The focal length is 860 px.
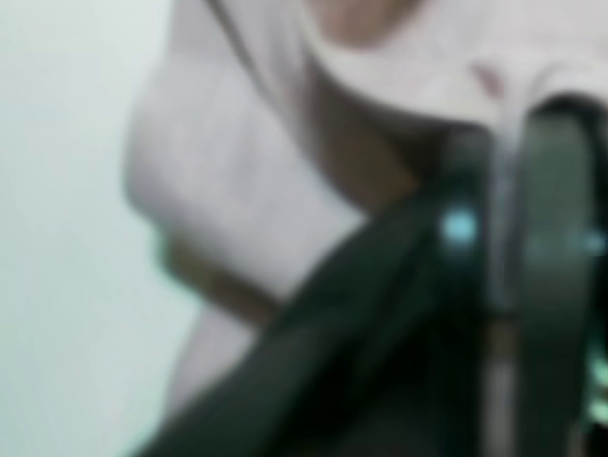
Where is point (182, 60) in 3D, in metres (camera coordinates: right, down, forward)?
(-0.018, -0.027, 0.147)

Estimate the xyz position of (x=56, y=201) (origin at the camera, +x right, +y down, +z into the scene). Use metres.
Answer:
(-0.038, -0.004, 0.152)

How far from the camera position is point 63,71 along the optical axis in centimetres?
15.3

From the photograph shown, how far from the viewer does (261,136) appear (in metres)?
0.14

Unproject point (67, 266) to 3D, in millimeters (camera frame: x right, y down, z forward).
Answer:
(-36, 6, 151)

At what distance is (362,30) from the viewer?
0.457ft

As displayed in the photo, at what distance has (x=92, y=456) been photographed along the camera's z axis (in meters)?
0.15

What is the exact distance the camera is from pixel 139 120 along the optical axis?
149 millimetres

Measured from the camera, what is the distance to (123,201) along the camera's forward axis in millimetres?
150

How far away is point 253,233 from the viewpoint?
5.40 inches

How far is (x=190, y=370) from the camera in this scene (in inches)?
5.70

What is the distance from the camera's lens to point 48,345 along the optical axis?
15.1 cm
